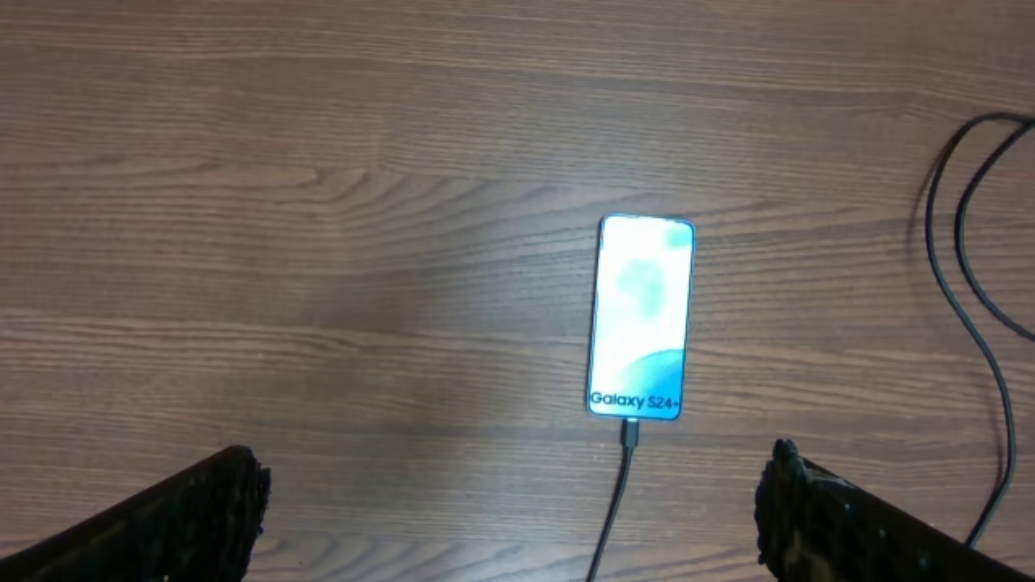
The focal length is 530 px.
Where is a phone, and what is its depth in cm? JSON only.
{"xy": [644, 256], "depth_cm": 41.3}
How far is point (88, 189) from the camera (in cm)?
39.2
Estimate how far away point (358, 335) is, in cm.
40.4
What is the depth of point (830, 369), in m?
0.431
